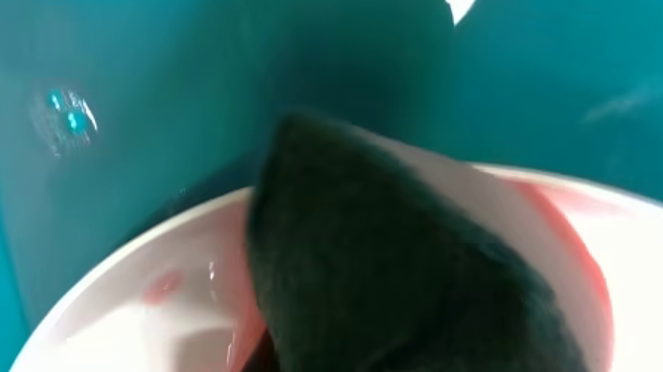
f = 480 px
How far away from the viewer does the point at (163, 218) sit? approximately 0.107 meters
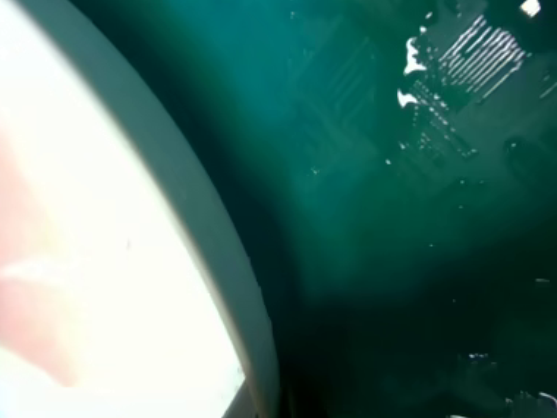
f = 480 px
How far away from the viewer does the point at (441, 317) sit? approximately 0.073 meters
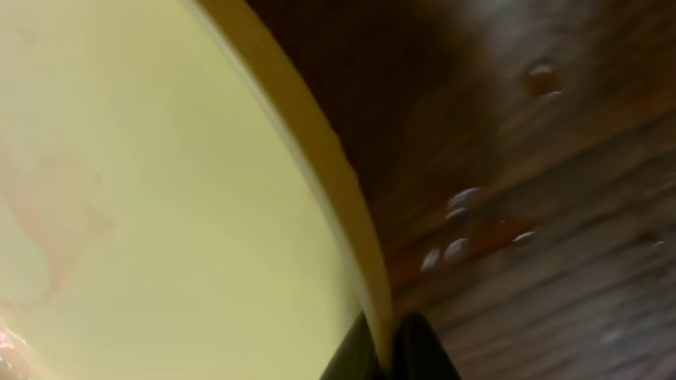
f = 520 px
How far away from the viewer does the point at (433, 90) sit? approximately 0.127 meters
